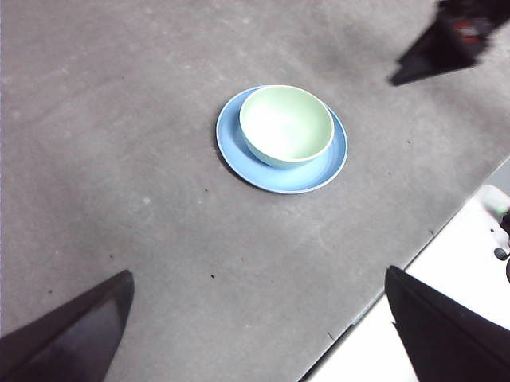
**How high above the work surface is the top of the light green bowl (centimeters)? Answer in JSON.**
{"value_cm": 5.5}

